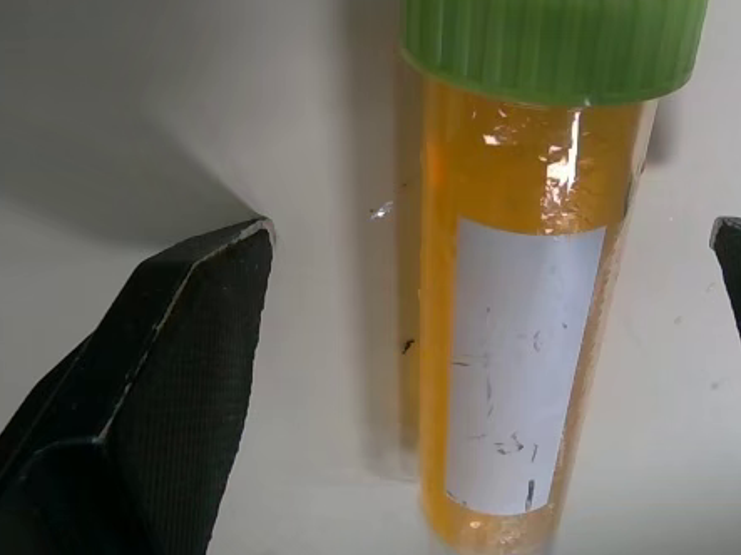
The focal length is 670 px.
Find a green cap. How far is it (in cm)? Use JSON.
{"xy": [531, 14], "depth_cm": 6.8}
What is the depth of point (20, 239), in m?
0.10
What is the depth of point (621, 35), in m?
0.07
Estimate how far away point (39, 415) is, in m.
0.06
